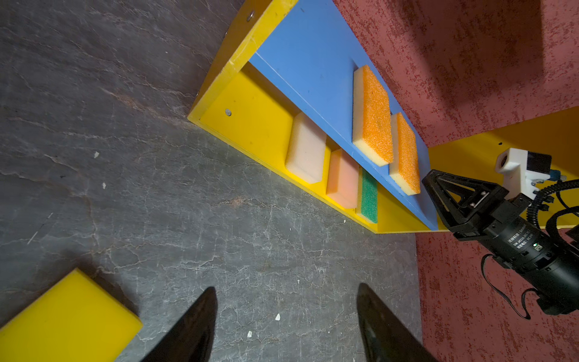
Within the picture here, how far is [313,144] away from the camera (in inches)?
14.72

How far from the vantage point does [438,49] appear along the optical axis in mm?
415

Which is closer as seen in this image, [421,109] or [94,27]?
[94,27]

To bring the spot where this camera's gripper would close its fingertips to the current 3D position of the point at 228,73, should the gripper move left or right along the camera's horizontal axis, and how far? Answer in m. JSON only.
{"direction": "left", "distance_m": 0.054}

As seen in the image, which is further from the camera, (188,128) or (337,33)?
(337,33)

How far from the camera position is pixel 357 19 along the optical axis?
403 millimetres

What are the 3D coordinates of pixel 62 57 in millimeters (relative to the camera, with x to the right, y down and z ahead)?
(-216, -110, 195)

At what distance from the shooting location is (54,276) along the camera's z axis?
16.7cm

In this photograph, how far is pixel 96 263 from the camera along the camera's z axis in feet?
0.605

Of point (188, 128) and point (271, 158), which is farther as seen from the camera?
point (271, 158)

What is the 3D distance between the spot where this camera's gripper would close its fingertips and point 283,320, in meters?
0.254

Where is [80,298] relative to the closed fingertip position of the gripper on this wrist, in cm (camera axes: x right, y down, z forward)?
(-16.0, 3.6, 6.4)

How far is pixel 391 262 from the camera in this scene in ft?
1.916

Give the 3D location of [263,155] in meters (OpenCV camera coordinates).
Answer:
(-0.038, -0.035, 0.325)

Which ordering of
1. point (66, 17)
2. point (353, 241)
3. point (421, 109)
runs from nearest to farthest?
point (66, 17) → point (353, 241) → point (421, 109)

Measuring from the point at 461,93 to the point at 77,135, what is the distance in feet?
2.272

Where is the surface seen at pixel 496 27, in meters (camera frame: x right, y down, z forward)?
(0.374, -0.254, 0.364)

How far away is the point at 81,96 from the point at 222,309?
0.260m

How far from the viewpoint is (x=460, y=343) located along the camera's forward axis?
0.605 m

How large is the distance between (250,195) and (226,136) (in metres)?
0.086

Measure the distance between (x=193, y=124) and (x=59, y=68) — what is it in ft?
0.404

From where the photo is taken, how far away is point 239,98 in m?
0.315

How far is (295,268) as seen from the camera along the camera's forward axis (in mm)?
340

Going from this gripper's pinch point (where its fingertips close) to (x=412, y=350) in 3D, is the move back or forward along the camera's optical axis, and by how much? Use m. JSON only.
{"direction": "back", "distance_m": 0.034}

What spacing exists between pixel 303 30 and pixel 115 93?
215 millimetres

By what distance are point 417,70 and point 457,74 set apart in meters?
0.083

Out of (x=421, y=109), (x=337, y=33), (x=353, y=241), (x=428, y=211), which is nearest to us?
(x=337, y=33)
